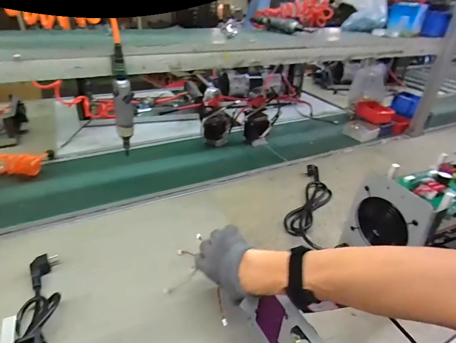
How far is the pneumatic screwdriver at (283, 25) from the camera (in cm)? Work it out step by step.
Edges: (252, 22), (315, 29)
True span across the view ≈ 21.3 cm
Span in the image = √((315 − 252)² + (29 − 22)²) = 63 px
Focal length ≈ 300 px
Depth = focal length × true span / span in the image = 300 × 21.3 / 63 = 101.4 cm
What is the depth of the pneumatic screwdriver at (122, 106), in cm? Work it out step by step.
Edges: (120, 43), (126, 154)
True span across the view ≈ 26.0 cm
Span in the image = √((126 − 120)² + (154 − 43)²) = 111 px
Depth = focal length × true span / span in the image = 300 × 26.0 / 111 = 70.3 cm
